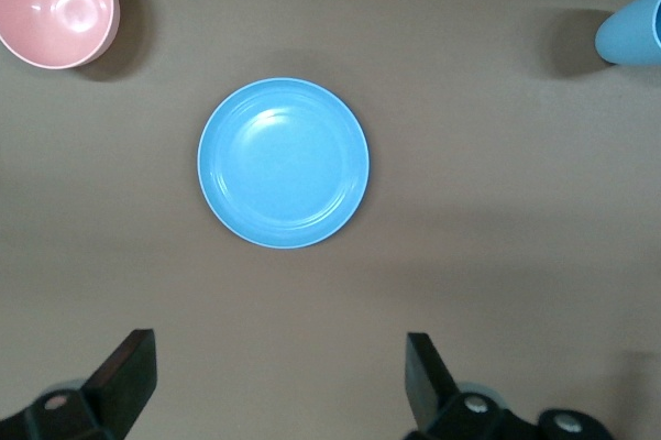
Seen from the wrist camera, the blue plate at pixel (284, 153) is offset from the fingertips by 2.0 centimetres left.
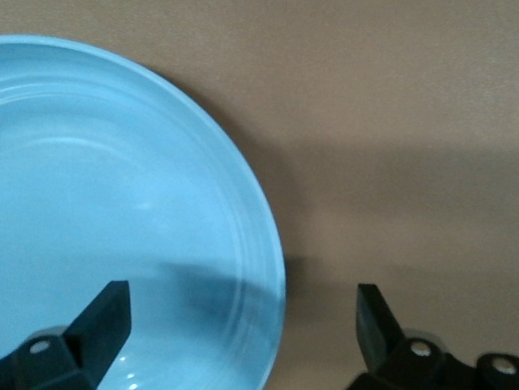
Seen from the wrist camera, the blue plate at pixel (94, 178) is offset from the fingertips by 6.6 centimetres left.
